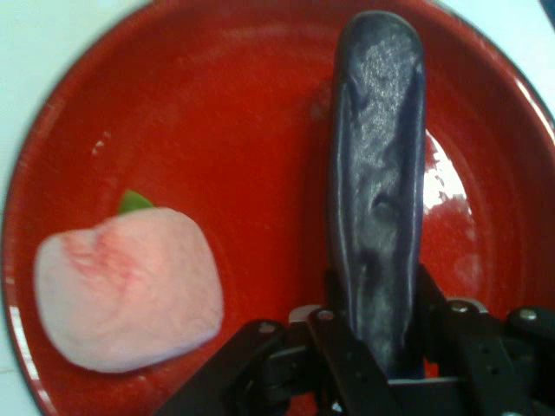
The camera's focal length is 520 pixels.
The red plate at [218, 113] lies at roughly ten inches from the camera.
